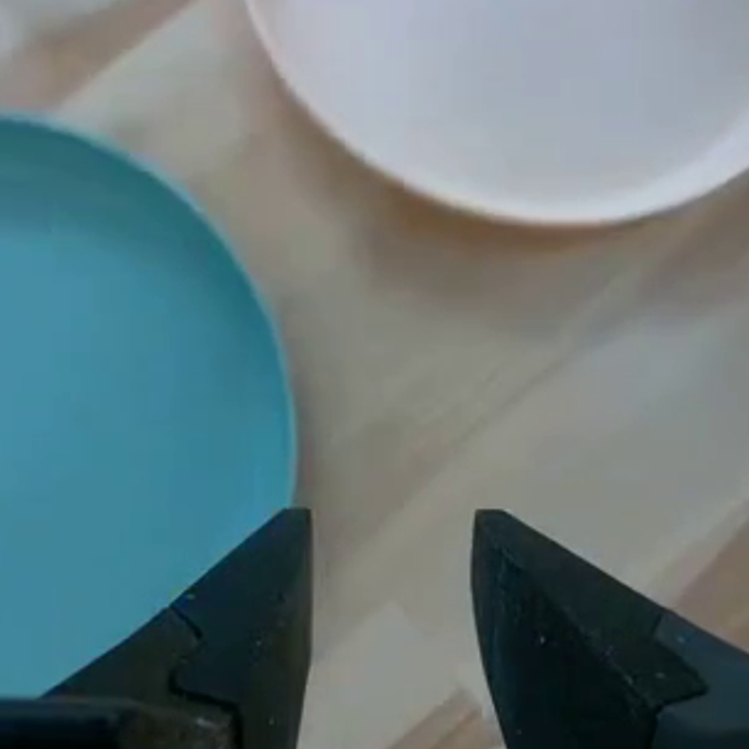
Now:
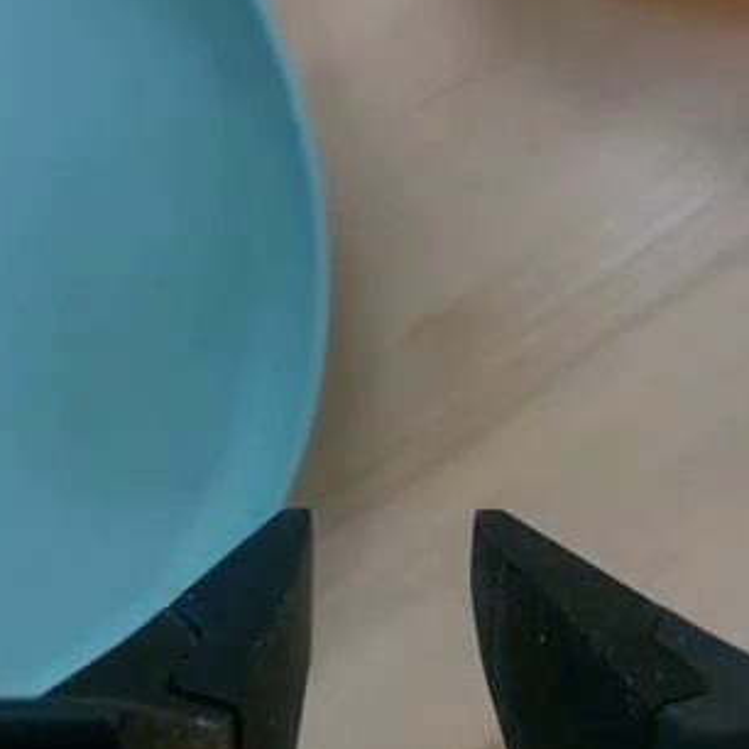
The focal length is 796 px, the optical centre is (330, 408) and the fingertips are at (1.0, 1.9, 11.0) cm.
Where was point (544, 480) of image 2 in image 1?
[440, 533]
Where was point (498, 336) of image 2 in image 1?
[404, 438]
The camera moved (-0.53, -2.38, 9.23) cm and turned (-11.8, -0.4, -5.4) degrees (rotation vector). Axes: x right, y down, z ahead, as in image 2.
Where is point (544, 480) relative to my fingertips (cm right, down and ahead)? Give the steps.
Match in image 1: (440, 533)
Lens distortion: small
With the camera's turn undone = (440, 533) rotated by (11.8, 0.4, 5.4) degrees = (440, 378)
Parallax in x = 440 - 544 = -104 px
Pixels from centre = 440 - 330 = 110 px
Depth = (focal length * move right - pixels from centre * move ahead) / parallax = (796 * (-0.53) - 110 * 9.23) / (-104) = (-421.88 - 1015.3) / (-104) = -1437.18 / (-104) = 13.8 cm
Right of the camera = (x - centre x) * depth / focal length = (544 - 330) * 13.8 / 796 = 3.7 cm
Down from the camera = (y - centre y) * depth / focal length = (480 - 408) * 13.8 / 796 = 1.2 cm
Offset = (right, down, depth) - fingertips = (3.7, 1.2, 13.8) - (1.0, 1.9, 11.0) = (2.7, -0.7, 2.8) cm
Is that point where the fingertips would close? no
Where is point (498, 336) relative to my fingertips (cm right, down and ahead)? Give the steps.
Match in image 1: (404, 438)
Lens distortion: small
With the camera's turn undone = (404, 438) rotated by (11.8, 0.4, 5.4) degrees = (415, 280)
Parallax in x = 415 - 498 = -83 px
Pixels from centre = 415 - 330 = 85 px
Depth = (focal length * move right - pixels from centre * move ahead) / parallax = (796 * (-0.53) - 85 * 9.23) / (-83) = (-421.88 - 784.55) / (-83) = -1206.43 / (-83) = 14.5 cm
Right of the camera = (x - centre x) * depth / focal length = (498 - 330) * 14.5 / 796 = 3.1 cm
Down from the camera = (y - centre y) * depth / focal length = (336 - 408) * 14.5 / 796 = -1.3 cm
Offset = (right, down, depth) - fingertips = (3.1, -1.3, 14.5) - (1.0, 1.9, 11.0) = (2.1, -3.2, 3.5) cm
Is that point where the fingertips would close? no
